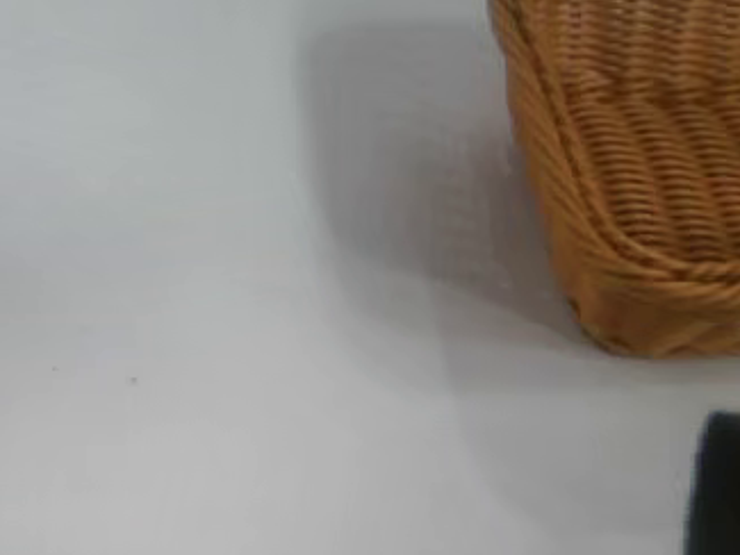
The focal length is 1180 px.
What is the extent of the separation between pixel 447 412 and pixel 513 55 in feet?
0.437

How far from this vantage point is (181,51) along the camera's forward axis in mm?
521

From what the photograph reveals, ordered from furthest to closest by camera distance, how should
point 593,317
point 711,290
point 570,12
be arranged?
1. point 570,12
2. point 593,317
3. point 711,290

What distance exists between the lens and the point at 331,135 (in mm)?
502

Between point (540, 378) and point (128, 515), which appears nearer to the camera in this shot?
point (128, 515)

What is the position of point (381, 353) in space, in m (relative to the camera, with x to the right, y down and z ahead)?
(0.004, 0.028, 0.437)

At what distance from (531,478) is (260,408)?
0.098 metres

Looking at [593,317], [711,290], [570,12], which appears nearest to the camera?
[711,290]

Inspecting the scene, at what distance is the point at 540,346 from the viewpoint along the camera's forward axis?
44.9 centimetres

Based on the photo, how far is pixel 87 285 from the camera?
1.437ft

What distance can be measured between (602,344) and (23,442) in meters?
0.211

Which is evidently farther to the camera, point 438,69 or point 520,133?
point 438,69

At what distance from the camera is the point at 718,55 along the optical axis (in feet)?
1.705

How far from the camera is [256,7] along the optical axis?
1.786 feet

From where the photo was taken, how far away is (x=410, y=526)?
398 mm

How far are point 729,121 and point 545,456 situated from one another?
189mm

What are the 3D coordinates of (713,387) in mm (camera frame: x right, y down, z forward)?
(127, 41, 448)

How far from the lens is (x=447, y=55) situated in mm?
541

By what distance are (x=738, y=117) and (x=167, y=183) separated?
0.815 feet

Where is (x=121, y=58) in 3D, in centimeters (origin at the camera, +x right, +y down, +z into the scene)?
(-11.0, -9.7, 51.3)

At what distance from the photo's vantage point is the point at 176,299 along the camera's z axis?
0.440 meters

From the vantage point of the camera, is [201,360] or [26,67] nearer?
[201,360]

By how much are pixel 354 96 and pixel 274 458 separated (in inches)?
7.19
